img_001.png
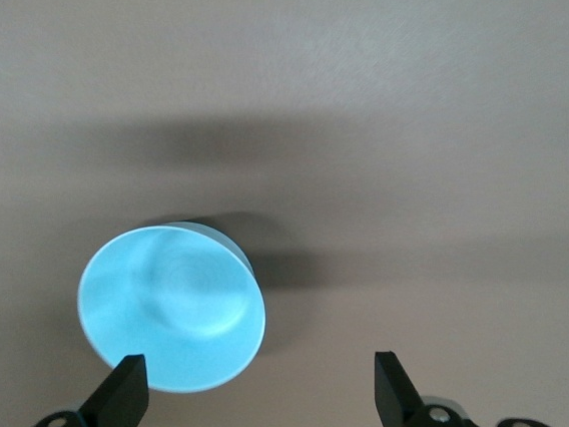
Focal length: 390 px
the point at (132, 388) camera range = 13.5 centimeters
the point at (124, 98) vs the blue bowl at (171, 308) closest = The point at (124, 98)
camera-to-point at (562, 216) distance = 25.9 centimeters
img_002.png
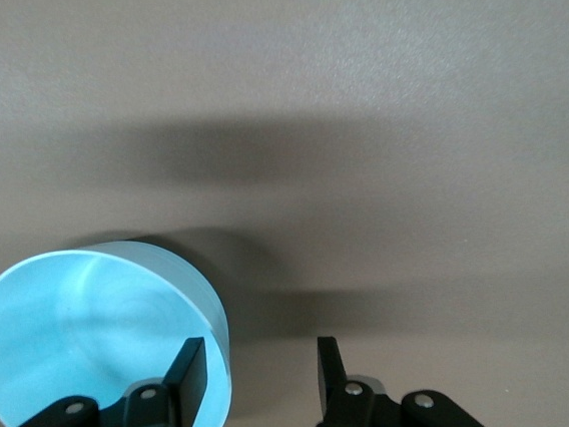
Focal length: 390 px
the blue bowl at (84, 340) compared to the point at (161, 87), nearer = The point at (161, 87)
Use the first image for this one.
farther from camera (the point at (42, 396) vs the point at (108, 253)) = The point at (42, 396)
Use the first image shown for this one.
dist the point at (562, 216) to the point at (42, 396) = 42.1 centimeters
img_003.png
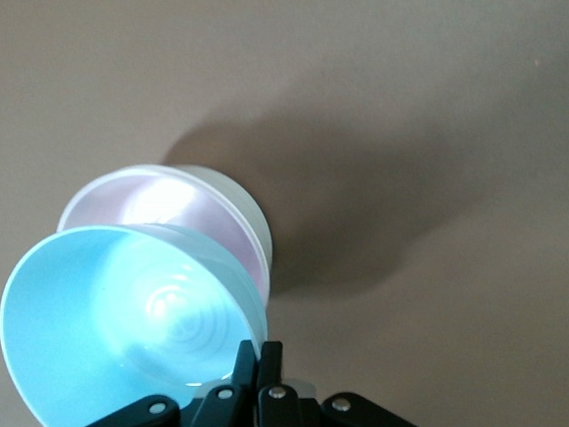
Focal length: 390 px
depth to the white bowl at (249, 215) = 22.1 centimeters
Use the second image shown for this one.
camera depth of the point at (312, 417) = 22.0 centimeters
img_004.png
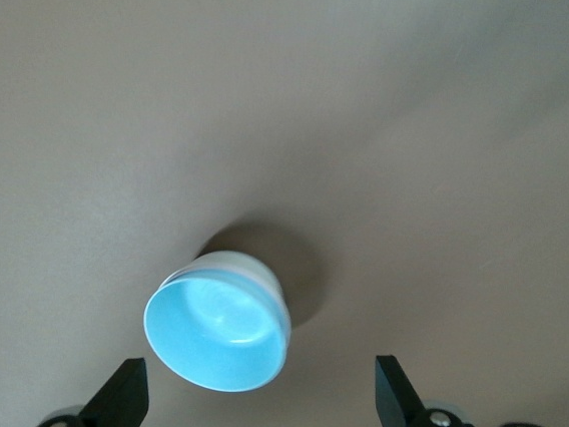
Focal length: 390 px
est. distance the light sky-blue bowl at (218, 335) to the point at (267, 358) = 5.1 centimeters
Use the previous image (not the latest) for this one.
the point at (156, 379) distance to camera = 21.0 centimeters
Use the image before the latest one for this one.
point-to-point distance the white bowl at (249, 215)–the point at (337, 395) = 12.5 centimeters
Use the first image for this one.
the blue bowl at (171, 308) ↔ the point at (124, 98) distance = 15.2 centimeters
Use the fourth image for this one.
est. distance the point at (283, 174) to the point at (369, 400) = 24.7 centimeters
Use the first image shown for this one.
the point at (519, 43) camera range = 23.0 centimeters
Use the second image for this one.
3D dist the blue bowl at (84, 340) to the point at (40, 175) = 9.5 centimeters
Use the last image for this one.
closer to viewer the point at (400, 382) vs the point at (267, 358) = The point at (400, 382)
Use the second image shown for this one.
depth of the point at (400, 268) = 19.2 centimeters
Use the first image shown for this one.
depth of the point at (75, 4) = 23.3 centimeters
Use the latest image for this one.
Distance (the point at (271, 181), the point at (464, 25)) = 17.8 centimeters
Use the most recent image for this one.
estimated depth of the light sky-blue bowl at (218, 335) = 33.4 centimeters
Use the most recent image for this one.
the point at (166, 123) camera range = 31.2 centimeters
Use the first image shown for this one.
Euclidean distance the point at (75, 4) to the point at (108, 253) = 15.1 centimeters
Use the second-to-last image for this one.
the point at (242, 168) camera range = 22.4 centimeters
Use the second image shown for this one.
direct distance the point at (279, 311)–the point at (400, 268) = 6.7 centimeters
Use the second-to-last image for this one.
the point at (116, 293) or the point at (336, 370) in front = The point at (116, 293)
